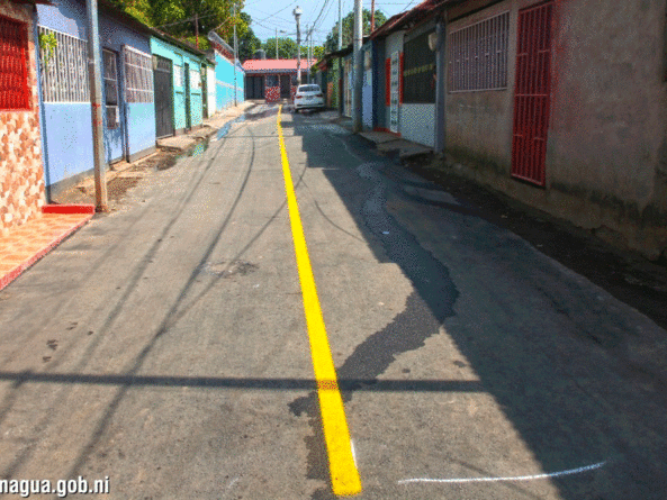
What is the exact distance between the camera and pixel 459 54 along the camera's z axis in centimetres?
1517

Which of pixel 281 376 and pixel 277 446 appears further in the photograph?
pixel 281 376

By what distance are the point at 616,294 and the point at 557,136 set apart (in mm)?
4064

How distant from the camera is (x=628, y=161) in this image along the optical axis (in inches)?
303

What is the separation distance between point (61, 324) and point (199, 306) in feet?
3.70

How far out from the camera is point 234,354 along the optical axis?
4.77 meters

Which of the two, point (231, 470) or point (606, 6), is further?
point (606, 6)

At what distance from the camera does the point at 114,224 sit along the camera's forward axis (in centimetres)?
938

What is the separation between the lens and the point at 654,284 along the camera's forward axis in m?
6.46

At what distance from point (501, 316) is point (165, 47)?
21.0 metres

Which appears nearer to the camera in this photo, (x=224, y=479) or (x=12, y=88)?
(x=224, y=479)

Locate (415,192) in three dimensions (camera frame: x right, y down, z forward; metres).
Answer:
(1.41, -0.99, 11.90)

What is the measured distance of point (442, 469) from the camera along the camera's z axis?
3.37m

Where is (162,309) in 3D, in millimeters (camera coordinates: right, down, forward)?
(-1451, 506, 5762)

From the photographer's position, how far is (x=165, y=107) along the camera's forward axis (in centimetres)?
2293

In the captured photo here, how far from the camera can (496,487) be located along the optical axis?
3.22m

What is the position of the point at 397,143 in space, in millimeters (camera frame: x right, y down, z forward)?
(1880, -3149, 20345)

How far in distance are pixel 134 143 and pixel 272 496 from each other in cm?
1533

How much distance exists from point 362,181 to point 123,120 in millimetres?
6523

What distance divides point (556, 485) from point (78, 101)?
463 inches

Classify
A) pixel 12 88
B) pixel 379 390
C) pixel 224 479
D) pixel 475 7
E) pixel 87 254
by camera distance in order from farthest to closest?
pixel 475 7 > pixel 12 88 > pixel 87 254 > pixel 379 390 > pixel 224 479

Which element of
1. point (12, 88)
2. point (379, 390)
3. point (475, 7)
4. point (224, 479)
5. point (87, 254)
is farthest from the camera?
point (475, 7)

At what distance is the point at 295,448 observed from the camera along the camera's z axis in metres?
3.53
